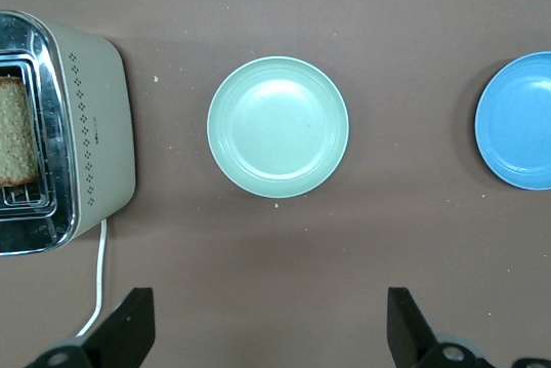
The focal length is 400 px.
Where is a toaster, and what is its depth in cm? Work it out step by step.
Pixel: (70, 69)
Endpoints: (50, 23), (50, 249)
Size in the image = 249 − 23 = 226 px
Physical size ≈ 23.4 cm
Distance from the camera = focal length × physical size / size in the image = 400 × 23.4 / 226 = 41.4 cm
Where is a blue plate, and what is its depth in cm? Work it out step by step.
Pixel: (545, 111)
Endpoints: (543, 52), (543, 189)
Size in the image = 189 − 52 = 137 px
Physical size ≈ 19.5 cm
Distance from the camera = focal length × physical size / size in the image = 400 × 19.5 / 137 = 56.9 cm
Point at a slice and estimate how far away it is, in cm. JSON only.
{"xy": [1, 151], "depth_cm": 37.7}
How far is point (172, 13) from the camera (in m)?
0.555
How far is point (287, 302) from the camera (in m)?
0.610
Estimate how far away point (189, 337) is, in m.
0.615
